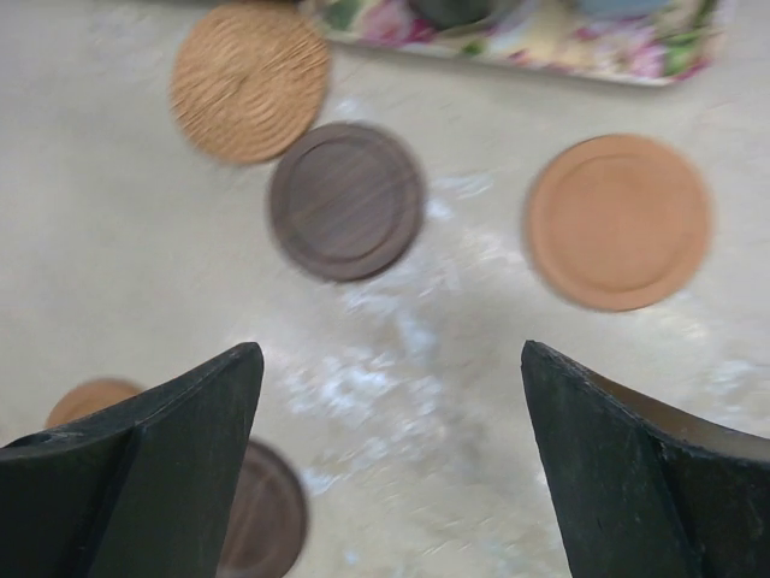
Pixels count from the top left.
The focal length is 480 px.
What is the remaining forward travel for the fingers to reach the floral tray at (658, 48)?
About 0.169m.
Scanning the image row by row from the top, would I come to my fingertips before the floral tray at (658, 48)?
No.
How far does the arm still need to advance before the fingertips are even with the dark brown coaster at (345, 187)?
Close to 0.133m.
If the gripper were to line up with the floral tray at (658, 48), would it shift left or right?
Confirmed: right.
